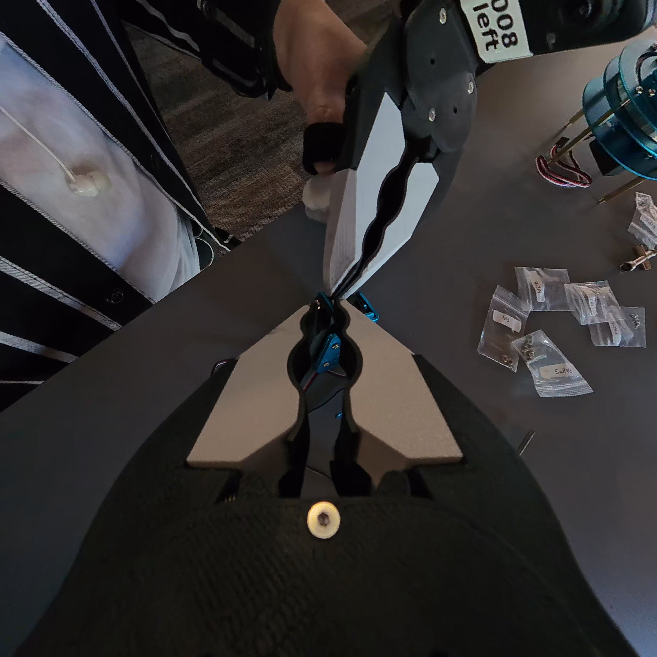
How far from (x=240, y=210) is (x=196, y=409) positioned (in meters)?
1.46

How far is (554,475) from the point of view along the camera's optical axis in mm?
217

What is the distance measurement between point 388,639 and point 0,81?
247 millimetres

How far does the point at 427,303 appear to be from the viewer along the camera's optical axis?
0.23m

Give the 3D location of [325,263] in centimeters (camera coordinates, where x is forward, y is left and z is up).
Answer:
(15.2, 0.1, 3.6)

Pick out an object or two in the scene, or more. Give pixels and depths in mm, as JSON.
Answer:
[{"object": "small cross wrench", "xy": [640, 260], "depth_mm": 277}, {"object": "blue round assembly", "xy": [625, 106], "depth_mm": 230}, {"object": "blue bracket", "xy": [329, 350], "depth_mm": 157}]

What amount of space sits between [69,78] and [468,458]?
10.19 inches

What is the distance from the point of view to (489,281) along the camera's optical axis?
246 millimetres

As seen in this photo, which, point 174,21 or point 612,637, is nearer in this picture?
point 612,637

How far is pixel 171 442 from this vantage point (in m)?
0.07

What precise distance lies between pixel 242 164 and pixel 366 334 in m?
1.62

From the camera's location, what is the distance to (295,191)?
4.710ft

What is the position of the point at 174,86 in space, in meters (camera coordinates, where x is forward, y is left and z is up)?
(1.445, 0.810, 1.271)

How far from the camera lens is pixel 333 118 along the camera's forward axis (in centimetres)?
16.2

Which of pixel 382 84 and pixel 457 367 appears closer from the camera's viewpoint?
pixel 382 84

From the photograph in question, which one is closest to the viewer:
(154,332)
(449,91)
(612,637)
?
(612,637)

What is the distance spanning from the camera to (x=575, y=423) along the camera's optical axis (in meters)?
0.23

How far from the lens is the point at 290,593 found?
0.137 feet
